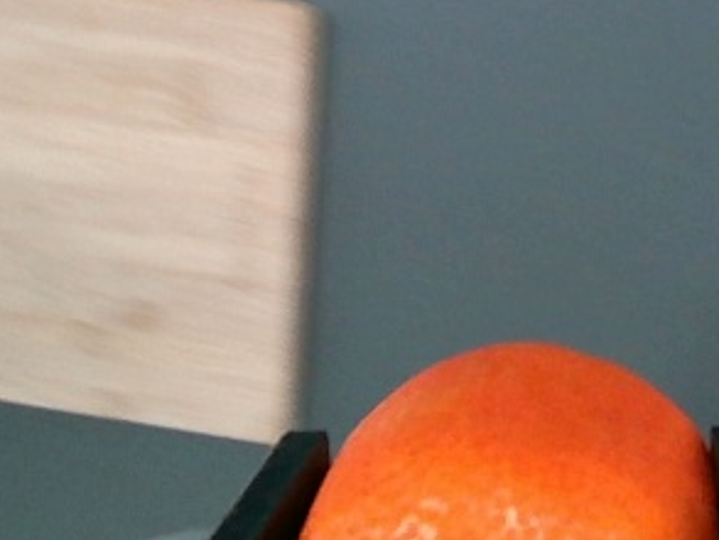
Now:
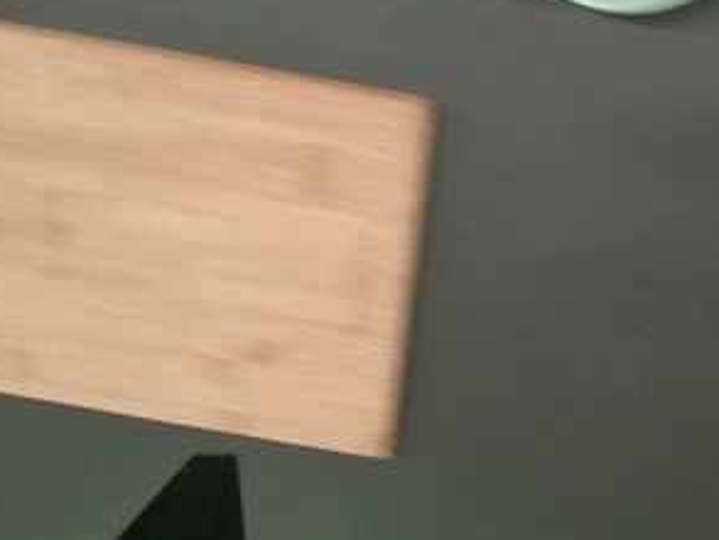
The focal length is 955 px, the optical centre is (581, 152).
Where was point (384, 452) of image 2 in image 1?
[279, 437]
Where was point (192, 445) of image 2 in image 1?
[72, 437]
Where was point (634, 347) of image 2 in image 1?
[564, 298]
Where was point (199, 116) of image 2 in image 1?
[62, 35]
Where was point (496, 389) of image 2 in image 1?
[408, 356]
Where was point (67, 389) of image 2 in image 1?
out of view
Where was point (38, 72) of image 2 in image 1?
out of view
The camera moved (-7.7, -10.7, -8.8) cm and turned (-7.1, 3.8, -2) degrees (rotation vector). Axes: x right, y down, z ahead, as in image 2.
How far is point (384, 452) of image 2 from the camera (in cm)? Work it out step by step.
Same point in image 1: (279, 437)
Lens distortion: small
Without the rotation = (279, 437) rotated by (7.1, -3.8, 2) degrees = (210, 306)
Shift in x = 210 - 384 = -174 px
Pixels from centre = 210 - 581 = -371 px
Depth = (focal length * move right - pixels from centre * move ahead) / shift = (955 * (-7.7) - (-371) * (-8.8)) / (-174) = (-7353.5 - 3264.8) / (-174) = -10618.3 / (-174) = 61.0 cm
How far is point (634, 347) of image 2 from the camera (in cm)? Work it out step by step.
Same point in image 1: (564, 298)
Lens distortion: small
Without the rotation = (564, 298) rotated by (7.1, -3.8, 2) degrees = (498, 177)
Shift in y = 177 - 347 = -170 px
Pixels from centre = 177 - 152 = 25 px
Depth = (focal length * move down - pixels from centre * move ahead) / shift = (955 * (-10.7) - 25 * (-8.8)) / (-170) = (-10218.5 - (-220)) / (-170) = -9998.5 / (-170) = 58.8 cm
